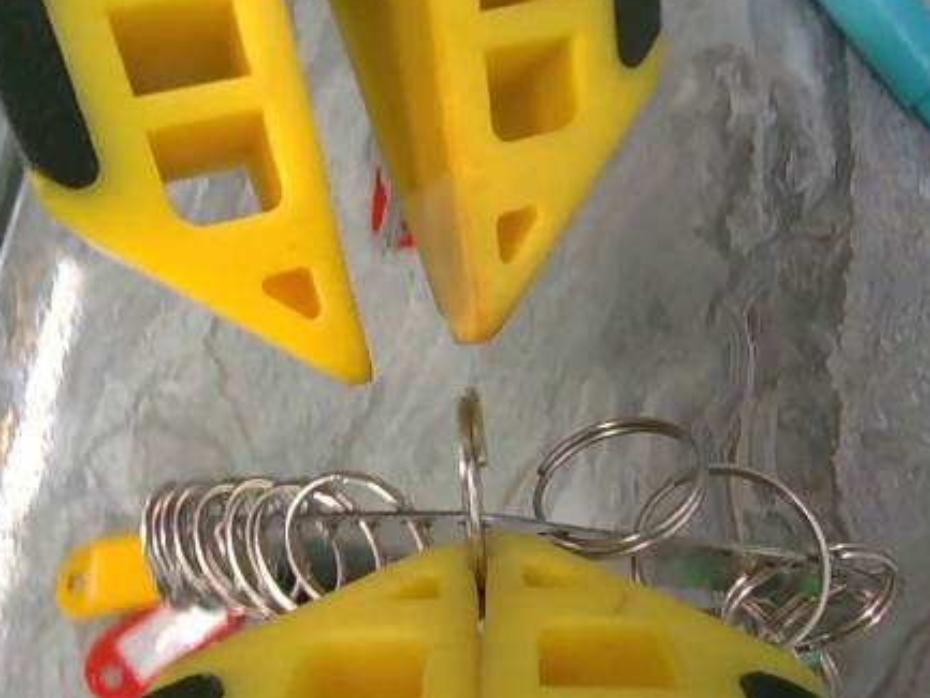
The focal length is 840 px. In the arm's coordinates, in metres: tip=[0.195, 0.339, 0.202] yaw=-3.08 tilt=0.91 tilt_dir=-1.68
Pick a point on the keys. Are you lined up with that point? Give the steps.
Keys: at (108, 574)
Spot straight below the gripper: (355, 639)
Error right in the image ≈ -0.071 m
Error up in the image ≈ 0.016 m
Image right, in the arm's axes = (cos(yaw), sin(yaw)) = (cos(-3.08), sin(-3.08)) = (-0.998, -0.062)
Image up, in the arm's axes = (-sin(yaw), cos(yaw)) = (0.062, -0.998)
Move = error right · image right + error up · image up = -0.071 · (-0.998, -0.062) + 0.016 · (0.062, -0.998) = (0.072, -0.012) m
Target = tip + move = (0.195, 0.339) + (0.072, -0.012) = (0.267, 0.327) m
Distance to move = √(0.072² + (-0.012)²) = 0.073 m
Lined up (within 0.02 m)? 0.073 ≥ 0.02, so no
